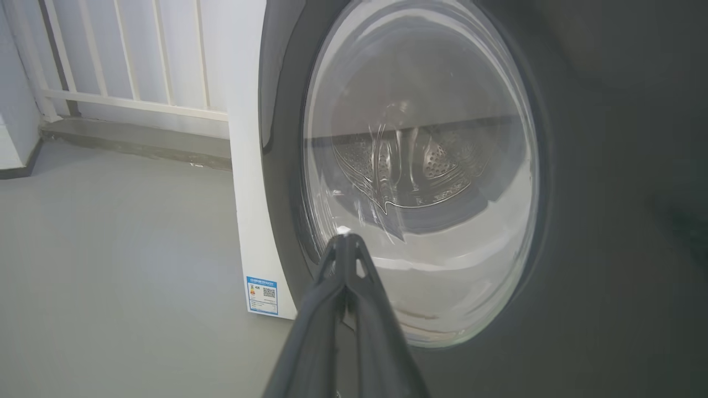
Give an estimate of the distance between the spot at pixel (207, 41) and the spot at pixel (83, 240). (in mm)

Approximately 789 mm.

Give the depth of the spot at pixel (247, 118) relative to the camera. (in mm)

Approximately 404 mm.

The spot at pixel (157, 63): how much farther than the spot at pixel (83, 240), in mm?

Approximately 336 mm.

